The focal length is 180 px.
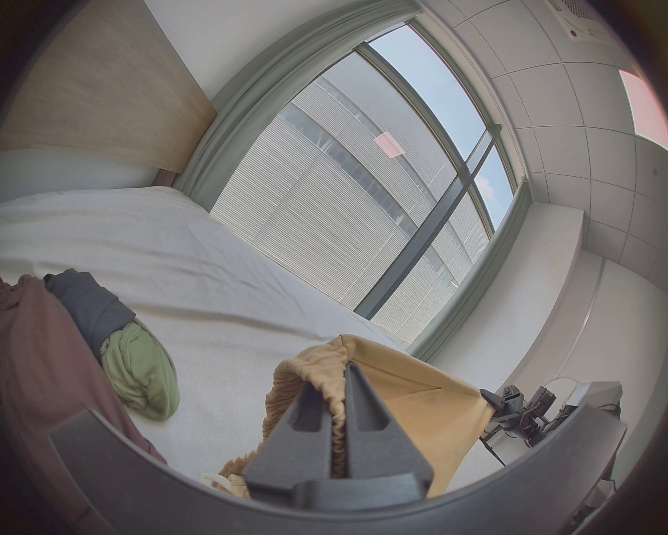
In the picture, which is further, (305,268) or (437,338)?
(437,338)

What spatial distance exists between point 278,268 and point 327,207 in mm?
530

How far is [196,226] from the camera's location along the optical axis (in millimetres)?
632

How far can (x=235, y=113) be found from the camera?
69.1cm

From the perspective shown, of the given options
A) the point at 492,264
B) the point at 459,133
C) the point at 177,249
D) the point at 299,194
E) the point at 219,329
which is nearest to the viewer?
the point at 219,329

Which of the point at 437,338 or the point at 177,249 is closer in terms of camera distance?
the point at 177,249

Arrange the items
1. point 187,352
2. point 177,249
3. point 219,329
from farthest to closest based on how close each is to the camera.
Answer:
point 177,249
point 219,329
point 187,352

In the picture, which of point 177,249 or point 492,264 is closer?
point 177,249

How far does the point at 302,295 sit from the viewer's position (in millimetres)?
882

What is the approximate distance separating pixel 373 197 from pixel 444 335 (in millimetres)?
1563

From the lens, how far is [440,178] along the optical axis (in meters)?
1.392

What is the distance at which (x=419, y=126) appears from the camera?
118.1cm

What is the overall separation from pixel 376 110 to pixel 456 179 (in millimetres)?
985

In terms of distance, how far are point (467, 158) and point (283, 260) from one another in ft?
6.629

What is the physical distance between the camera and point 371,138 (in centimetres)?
111.6

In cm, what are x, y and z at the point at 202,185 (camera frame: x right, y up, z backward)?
(-71.0, 44.3, -79.4)

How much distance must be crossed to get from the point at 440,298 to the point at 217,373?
194.6 centimetres

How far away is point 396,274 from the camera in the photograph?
142.8 cm

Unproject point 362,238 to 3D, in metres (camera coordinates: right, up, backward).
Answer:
(0.213, 0.223, -1.344)

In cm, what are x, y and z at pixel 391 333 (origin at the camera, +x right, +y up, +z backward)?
(54.9, -61.7, -160.2)

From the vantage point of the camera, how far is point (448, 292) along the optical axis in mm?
1712

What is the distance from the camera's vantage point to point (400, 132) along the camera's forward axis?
3.791ft

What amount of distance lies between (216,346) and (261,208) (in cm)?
95.6
